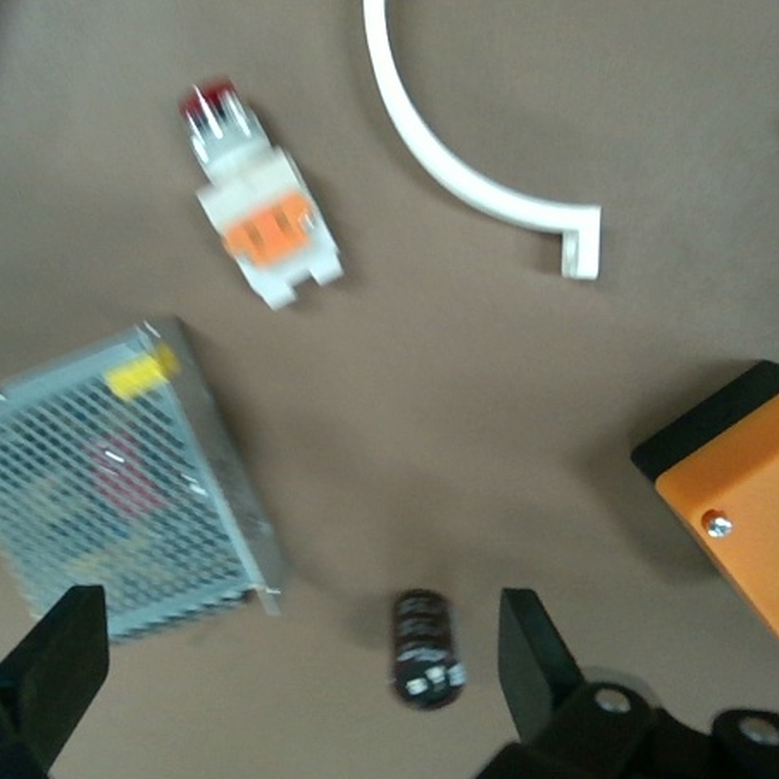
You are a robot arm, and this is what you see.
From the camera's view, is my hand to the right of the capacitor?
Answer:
no
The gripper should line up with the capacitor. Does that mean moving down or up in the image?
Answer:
down
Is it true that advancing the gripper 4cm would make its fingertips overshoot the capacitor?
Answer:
no
